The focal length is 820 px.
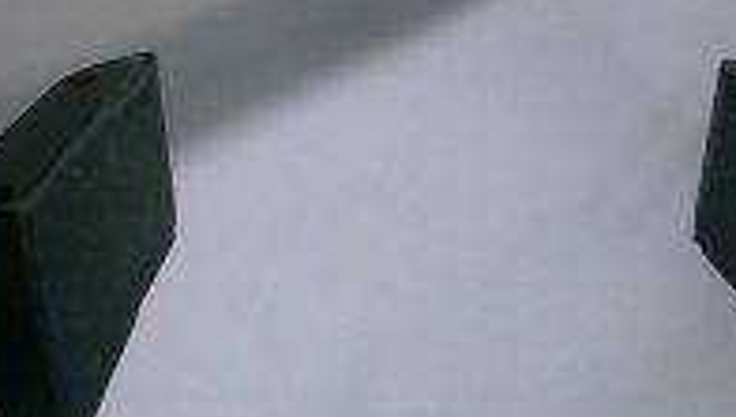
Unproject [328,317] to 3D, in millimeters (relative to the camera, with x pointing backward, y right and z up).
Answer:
(-282, -13, -36)

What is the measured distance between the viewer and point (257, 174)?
0.297m

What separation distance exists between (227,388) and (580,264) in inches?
6.24

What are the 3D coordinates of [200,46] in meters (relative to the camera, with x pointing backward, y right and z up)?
(-0.314, -0.065, 0.063)

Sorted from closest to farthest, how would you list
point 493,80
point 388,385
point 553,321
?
point 388,385
point 553,321
point 493,80

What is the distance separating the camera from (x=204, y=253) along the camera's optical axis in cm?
27.4

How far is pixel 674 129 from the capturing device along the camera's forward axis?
0.411 m

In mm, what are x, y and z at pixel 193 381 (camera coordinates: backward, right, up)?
(-253, -52, -52)

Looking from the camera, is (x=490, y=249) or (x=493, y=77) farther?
(x=493, y=77)

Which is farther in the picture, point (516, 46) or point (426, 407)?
point (516, 46)

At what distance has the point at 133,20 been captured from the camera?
0.287 meters

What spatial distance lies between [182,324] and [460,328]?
10.1cm

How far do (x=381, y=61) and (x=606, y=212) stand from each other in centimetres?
12.0

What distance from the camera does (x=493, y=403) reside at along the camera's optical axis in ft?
0.958

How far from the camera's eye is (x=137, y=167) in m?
0.097

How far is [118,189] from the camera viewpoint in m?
0.093

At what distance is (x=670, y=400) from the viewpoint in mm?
326

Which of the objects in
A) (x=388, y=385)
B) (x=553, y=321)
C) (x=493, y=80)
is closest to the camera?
(x=388, y=385)

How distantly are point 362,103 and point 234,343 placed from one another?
11.8cm

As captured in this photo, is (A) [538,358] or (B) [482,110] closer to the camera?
(A) [538,358]

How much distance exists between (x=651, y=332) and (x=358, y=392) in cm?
13.6

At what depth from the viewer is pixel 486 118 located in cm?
35.9

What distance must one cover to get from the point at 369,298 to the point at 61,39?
5.42 inches
